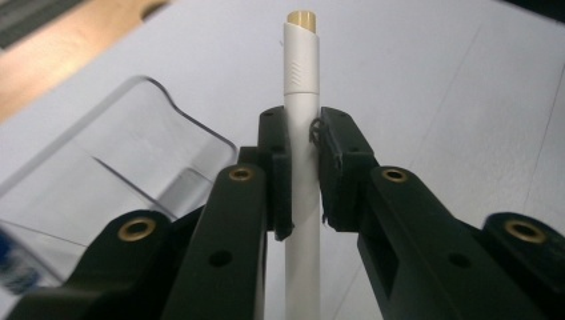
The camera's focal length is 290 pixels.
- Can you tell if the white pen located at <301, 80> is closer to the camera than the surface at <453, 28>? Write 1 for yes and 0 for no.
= 1
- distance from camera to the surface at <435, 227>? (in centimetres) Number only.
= 6.1
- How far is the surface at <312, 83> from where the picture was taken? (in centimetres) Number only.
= 10.2
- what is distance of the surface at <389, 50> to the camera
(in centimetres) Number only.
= 30.5
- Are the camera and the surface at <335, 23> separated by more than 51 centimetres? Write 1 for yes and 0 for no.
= 0
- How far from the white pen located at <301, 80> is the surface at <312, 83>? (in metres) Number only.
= 0.004
